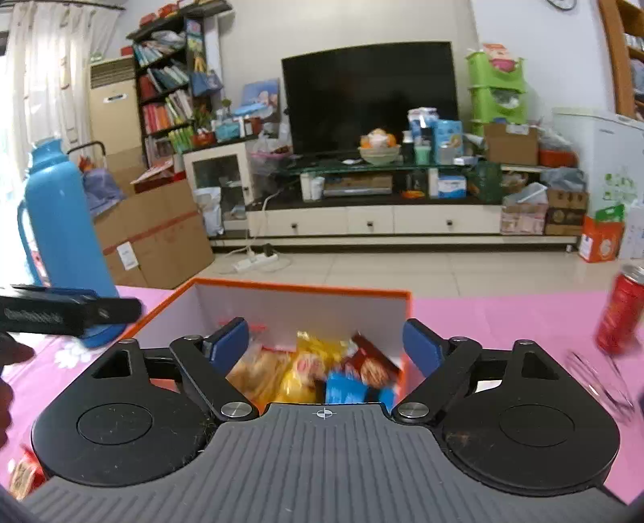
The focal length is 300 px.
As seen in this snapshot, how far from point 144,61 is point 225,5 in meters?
0.74

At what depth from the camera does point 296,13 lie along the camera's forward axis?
63.41 inches

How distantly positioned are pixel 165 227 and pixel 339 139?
1.07 meters

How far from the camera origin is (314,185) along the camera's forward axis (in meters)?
1.52

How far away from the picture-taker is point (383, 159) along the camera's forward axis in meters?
1.42

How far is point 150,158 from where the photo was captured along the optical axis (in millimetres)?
1961

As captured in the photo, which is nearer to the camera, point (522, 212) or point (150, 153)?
point (522, 212)

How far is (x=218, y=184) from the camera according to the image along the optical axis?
5.783ft

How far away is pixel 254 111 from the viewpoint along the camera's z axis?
177.2 centimetres

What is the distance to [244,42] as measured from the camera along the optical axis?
175.7 cm

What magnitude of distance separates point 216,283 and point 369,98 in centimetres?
148.0

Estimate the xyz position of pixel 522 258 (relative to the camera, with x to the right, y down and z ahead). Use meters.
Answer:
(0.979, 0.028, 1.295)

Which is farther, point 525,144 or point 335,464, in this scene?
point 525,144

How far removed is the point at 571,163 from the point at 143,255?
2.27 m

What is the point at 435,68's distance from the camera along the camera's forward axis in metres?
1.32

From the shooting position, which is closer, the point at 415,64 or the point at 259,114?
the point at 415,64

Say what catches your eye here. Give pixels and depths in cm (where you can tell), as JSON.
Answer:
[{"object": "yellow packet", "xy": [307, 368], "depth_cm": 28.7}, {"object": "red can", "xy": [620, 314]}, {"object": "red snack packet", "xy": [24, 476]}, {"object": "blue packet", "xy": [347, 388], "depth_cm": 24.7}]

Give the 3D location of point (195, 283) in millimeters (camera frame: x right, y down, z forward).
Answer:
(-176, 41, 369)
